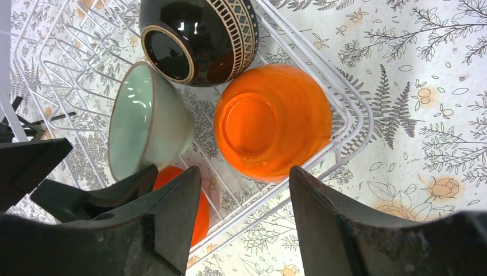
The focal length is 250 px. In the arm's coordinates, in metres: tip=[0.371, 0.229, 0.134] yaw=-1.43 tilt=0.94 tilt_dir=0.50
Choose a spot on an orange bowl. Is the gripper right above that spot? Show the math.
Orange bowl: pixel (273, 122)
Spot straight below the gripper: (276, 161)
Error right in the image ≈ 0.000 m
Error up in the image ≈ 0.031 m
Image right, in the arm's axes = (cos(yaw), sin(yaw)) = (cos(-1.43), sin(-1.43)) = (0.140, -0.990)
Image up, in the arm's axes = (-sin(yaw), cos(yaw)) = (0.990, 0.140)
Move = error right × image right + error up × image up = 0.000 × (0.140, -0.990) + 0.031 × (0.990, 0.140) = (0.031, 0.004) m
Goal = tip + move = (0.371, 0.229) + (0.031, 0.004) = (0.402, 0.233) m
Length of the move = √(0.031² + 0.004²) = 0.031 m
Lined up (within 0.02 m)? 0.031 ≥ 0.02, so no
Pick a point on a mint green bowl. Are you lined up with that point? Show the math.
Mint green bowl: pixel (151, 132)
Spot straight below the gripper: (276, 161)
Error right in the image ≈ -0.096 m
Error up in the image ≈ 0.025 m
Image right, in the arm's axes = (cos(yaw), sin(yaw)) = (cos(-1.43), sin(-1.43)) = (0.140, -0.990)
Image up, in the arm's axes = (-sin(yaw), cos(yaw)) = (0.990, 0.140)
Move = error right × image right + error up × image up = -0.096 × (0.140, -0.990) + 0.025 × (0.990, 0.140) = (0.011, 0.099) m
Goal = tip + move = (0.371, 0.229) + (0.011, 0.099) = (0.382, 0.328) m
Length of the move = √(0.011² + 0.099²) = 0.100 m
Lined up (within 0.02 m)? 0.100 ≥ 0.02, so no
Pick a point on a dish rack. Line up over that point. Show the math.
Dish rack: pixel (81, 49)
Spot straight below the gripper: (276, 161)
Error right in the image ≈ -0.367 m
Error up in the image ≈ 0.170 m
Image right, in the arm's axes = (cos(yaw), sin(yaw)) = (cos(-1.43), sin(-1.43)) = (0.140, -0.990)
Image up, in the arm's axes = (-sin(yaw), cos(yaw)) = (0.990, 0.140)
Move = error right × image right + error up × image up = -0.367 × (0.140, -0.990) + 0.170 × (0.990, 0.140) = (0.117, 0.387) m
Goal = tip + move = (0.371, 0.229) + (0.117, 0.387) = (0.488, 0.616) m
Length of the move = √(0.117² + 0.387²) = 0.404 m
Lined up before moving (within 0.02 m)? 0.404 ≥ 0.02, so no
